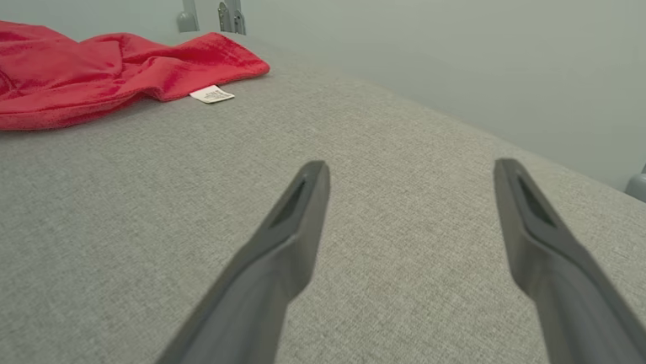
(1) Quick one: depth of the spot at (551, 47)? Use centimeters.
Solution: 52 centimeters
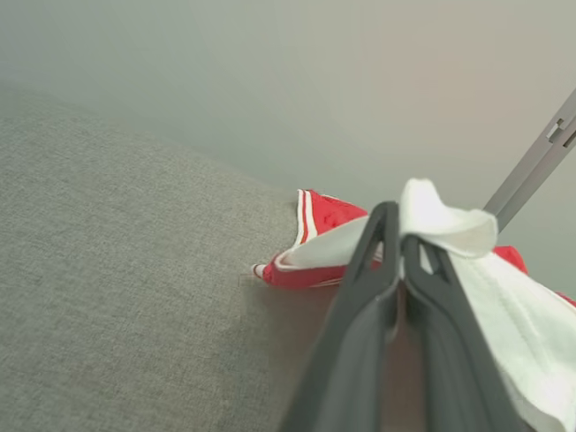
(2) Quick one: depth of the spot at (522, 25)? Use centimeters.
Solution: 50 centimeters
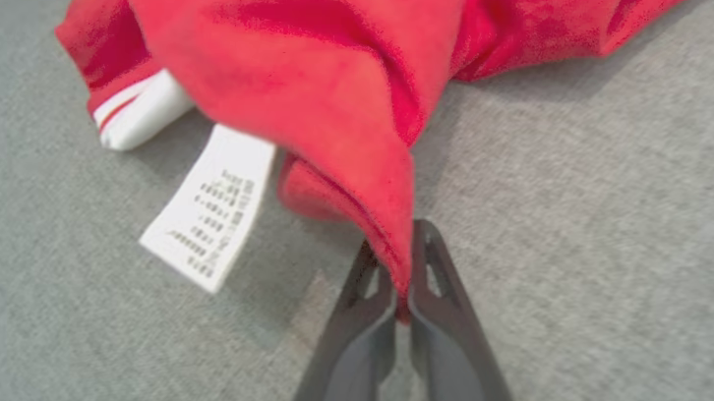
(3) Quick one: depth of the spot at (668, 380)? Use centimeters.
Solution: 9 centimeters
